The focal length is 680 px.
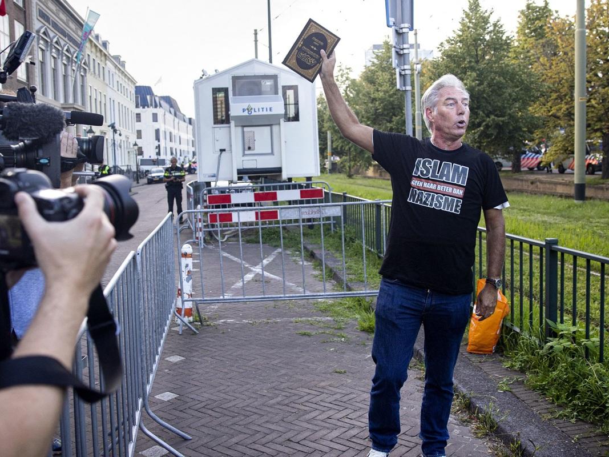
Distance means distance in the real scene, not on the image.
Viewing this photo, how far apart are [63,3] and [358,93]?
69.9 feet

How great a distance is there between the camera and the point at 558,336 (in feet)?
17.0

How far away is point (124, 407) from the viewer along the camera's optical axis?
11.5 feet

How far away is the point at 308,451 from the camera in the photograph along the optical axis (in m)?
4.19

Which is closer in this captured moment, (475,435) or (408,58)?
(475,435)

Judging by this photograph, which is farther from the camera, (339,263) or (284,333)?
(339,263)

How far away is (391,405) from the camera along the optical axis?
3.80 m

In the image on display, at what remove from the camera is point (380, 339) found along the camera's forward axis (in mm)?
3841

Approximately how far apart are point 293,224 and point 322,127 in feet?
133

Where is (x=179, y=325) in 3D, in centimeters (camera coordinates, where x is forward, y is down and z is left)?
(715, 102, 131)

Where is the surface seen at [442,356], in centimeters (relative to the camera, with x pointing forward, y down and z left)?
(383, 72, -78)

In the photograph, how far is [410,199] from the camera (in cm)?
377

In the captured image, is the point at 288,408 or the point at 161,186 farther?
the point at 161,186

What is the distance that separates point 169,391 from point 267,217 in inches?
171

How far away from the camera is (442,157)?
12.3 feet

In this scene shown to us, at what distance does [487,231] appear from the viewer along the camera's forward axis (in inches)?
158

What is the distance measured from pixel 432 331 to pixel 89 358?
6.27ft

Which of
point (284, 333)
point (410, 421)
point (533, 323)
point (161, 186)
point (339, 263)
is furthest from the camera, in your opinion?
point (161, 186)

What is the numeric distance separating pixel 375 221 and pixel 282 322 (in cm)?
327

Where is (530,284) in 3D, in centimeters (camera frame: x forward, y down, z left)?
(567, 47, -189)

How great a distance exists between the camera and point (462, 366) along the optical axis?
17.4 feet

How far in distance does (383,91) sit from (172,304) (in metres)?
35.5

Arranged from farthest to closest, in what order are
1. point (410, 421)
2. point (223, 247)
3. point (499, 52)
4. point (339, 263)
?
1. point (499, 52)
2. point (223, 247)
3. point (339, 263)
4. point (410, 421)
